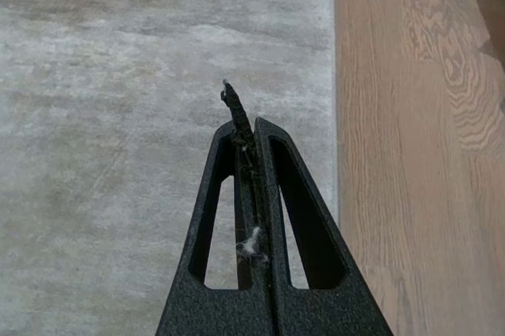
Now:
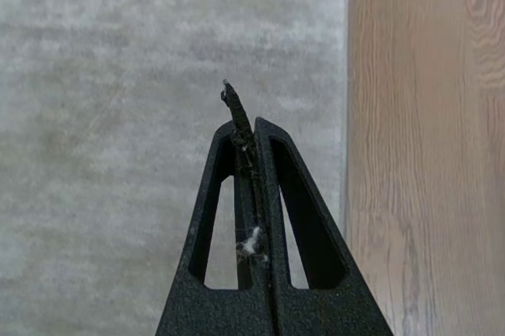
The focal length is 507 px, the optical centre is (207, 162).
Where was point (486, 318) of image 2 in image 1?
out of view
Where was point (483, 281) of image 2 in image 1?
[476, 331]
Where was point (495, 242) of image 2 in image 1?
[485, 293]
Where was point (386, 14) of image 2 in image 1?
[371, 84]
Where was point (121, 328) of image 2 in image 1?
out of view
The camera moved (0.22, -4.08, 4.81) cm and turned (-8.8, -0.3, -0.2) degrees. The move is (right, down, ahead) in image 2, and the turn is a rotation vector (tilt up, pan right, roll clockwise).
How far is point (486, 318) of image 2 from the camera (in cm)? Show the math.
Match in image 1: out of view, so can't triangulate
Depth ≈ 75.9 cm
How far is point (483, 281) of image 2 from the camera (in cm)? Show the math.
Match in image 1: (476, 331)
Lens distortion: small
With the camera's turn undone = (476, 331) rotated by (8.8, 0.3, 0.2) degrees = (469, 249)
Shift in y = 249 - 281 = -32 px
Pixels from centre = 249 - 162 = 87 px
Depth = (focal length * move down - pixels from centre * move ahead) / shift = (507 * (-4.08) - 87 * 4.81) / (-32) = (-2068.56 - 418.47) / (-32) = -2487.03 / (-32) = 77.7 cm
